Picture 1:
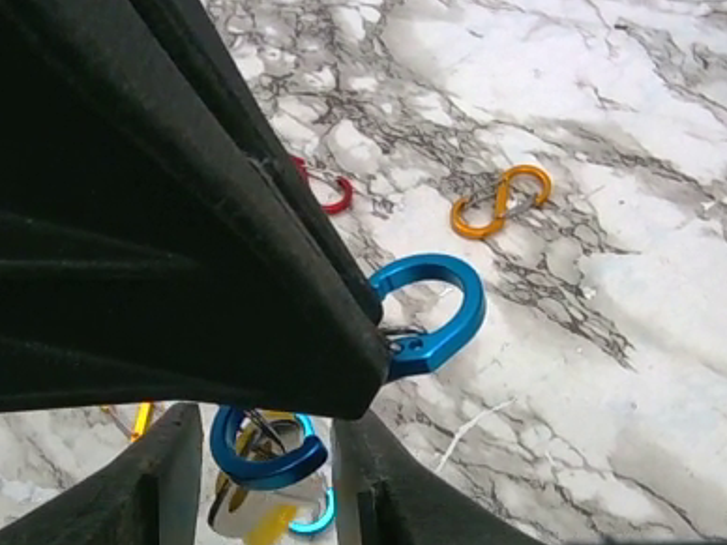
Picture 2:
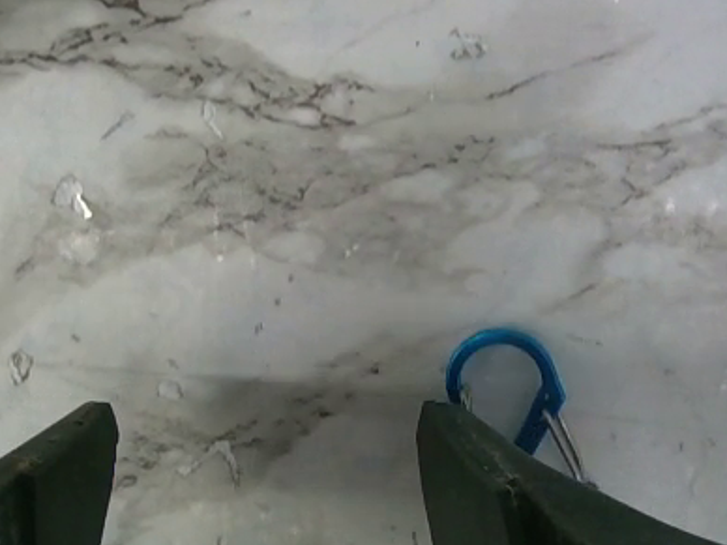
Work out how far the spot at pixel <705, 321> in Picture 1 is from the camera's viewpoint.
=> About 30.8 cm
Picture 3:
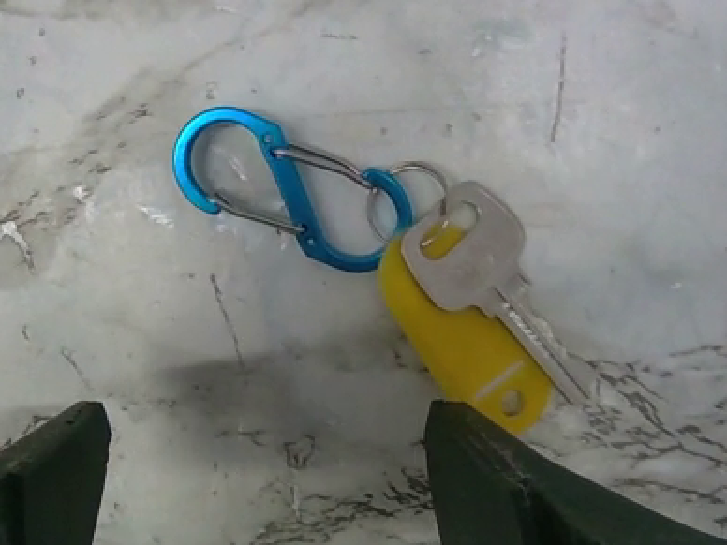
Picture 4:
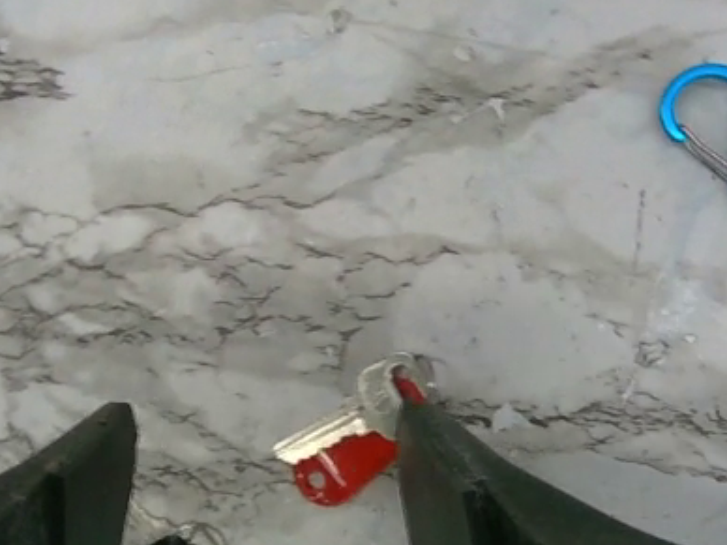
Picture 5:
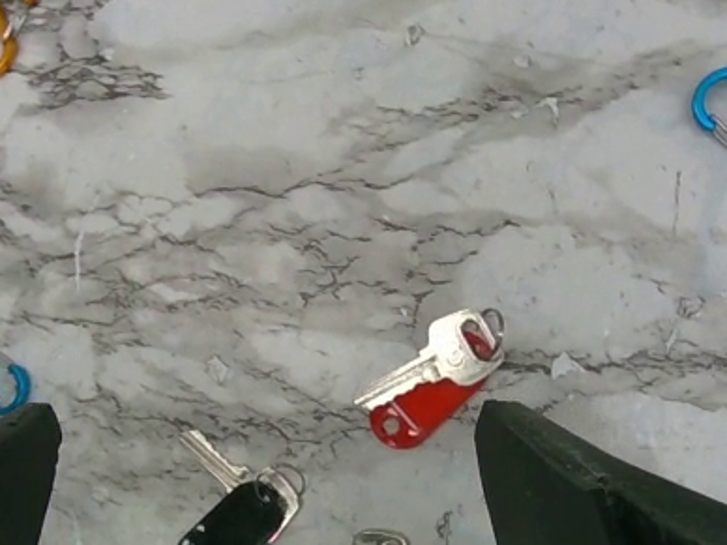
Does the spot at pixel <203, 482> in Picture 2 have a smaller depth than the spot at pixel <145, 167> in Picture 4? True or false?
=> True
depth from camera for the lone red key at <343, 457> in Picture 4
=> About 22.2 cm
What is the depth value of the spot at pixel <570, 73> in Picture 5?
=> About 26.7 cm
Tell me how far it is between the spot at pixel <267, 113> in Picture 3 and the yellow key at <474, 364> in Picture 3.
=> About 6.8 cm
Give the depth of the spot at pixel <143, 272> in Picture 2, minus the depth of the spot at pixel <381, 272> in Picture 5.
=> -9.4 cm
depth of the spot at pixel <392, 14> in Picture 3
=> About 15.3 cm
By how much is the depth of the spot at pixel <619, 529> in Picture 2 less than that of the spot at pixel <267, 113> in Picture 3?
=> 7.3 cm
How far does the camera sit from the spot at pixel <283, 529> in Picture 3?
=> About 16.8 cm
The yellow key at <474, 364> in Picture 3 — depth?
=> About 15.4 cm
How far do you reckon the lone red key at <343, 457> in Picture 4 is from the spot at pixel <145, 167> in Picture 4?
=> About 11.9 cm
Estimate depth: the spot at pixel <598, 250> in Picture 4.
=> About 21.3 cm
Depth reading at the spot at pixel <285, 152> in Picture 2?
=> About 16.6 cm
